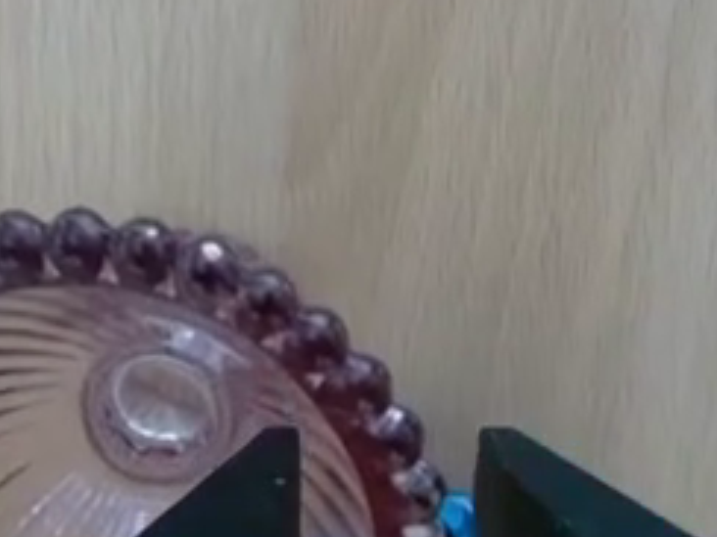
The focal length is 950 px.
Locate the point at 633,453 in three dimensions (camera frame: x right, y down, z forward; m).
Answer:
(0.052, 0.035, 0.182)

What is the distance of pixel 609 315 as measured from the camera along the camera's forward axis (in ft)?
0.58

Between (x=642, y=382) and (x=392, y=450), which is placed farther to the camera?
(x=642, y=382)

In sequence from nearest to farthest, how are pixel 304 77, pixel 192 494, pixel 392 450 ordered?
pixel 192 494 < pixel 392 450 < pixel 304 77

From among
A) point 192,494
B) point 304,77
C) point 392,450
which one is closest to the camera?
point 192,494

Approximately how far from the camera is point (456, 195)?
0.17 m

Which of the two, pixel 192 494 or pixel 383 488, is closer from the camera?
pixel 192 494

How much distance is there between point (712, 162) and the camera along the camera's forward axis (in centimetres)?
17.2

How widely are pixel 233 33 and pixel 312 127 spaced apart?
2.1 cm

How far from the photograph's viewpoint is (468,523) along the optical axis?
156mm

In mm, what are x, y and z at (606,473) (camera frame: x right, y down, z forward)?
(47, 39, 183)

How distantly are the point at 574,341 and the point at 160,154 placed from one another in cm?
8.3

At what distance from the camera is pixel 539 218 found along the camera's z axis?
0.568 feet

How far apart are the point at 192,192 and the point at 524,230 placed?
6.0 cm

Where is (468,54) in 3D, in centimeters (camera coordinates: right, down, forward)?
(1.9, -3.7, 16.7)

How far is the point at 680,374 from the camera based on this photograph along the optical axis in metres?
0.18

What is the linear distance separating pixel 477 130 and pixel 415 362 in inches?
1.71

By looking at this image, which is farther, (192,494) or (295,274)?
(295,274)

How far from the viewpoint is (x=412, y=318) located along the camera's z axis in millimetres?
175

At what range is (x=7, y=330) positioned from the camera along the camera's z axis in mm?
121

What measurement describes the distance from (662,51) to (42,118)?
10.9cm

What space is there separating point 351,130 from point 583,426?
0.07 metres

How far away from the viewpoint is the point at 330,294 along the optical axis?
0.17 m
